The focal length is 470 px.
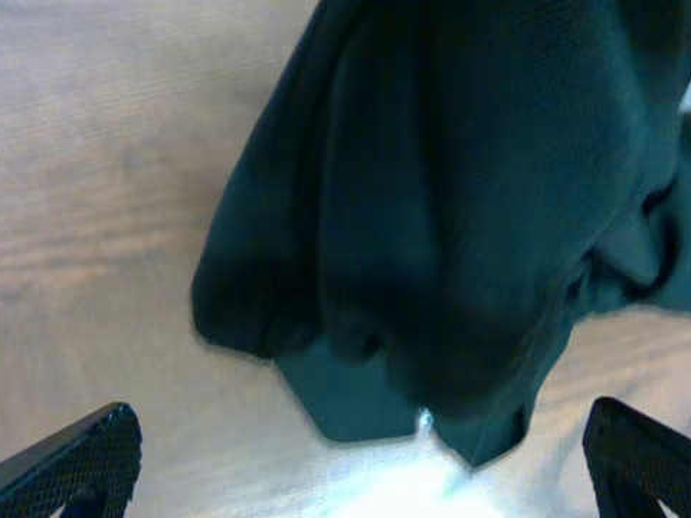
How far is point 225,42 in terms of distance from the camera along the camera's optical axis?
14.07 inches

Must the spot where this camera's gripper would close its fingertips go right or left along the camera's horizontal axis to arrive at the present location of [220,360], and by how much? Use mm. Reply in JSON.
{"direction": "left", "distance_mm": 79}

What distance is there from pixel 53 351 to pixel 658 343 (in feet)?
1.274

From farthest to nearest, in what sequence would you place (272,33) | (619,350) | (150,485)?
1. (272,33)
2. (619,350)
3. (150,485)

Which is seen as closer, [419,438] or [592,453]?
[592,453]

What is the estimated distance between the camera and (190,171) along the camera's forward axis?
1.076 ft

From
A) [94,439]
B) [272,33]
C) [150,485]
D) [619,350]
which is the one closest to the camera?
[94,439]

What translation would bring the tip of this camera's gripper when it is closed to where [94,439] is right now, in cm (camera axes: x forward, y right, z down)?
(-1.4, -4.4, -0.2)

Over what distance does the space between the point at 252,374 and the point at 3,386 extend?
15.2 centimetres

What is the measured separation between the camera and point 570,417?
0.287m

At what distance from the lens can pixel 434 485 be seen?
0.276 meters

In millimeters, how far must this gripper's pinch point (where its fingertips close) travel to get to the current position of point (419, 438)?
207

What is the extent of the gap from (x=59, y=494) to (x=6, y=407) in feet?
0.888

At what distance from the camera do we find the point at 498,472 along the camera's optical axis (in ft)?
0.913

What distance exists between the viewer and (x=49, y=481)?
0.071 metres

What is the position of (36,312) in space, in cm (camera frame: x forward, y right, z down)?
(30.0, -19.7, 3.4)

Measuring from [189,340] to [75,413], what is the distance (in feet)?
0.258

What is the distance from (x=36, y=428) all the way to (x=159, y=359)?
0.080 metres

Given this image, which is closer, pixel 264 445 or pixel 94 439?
pixel 94 439

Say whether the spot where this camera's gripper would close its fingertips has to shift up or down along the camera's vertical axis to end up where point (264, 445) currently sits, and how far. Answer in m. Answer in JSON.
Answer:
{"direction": "down", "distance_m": 0.078}

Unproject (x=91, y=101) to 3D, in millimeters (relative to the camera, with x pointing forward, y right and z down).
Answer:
(342, -185, -115)

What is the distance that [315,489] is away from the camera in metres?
0.274

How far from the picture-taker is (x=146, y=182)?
325 millimetres

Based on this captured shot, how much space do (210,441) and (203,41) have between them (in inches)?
11.34

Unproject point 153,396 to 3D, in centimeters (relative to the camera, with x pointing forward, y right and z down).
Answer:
(28.7, -11.8, 8.4)

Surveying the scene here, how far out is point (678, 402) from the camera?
0.953 feet
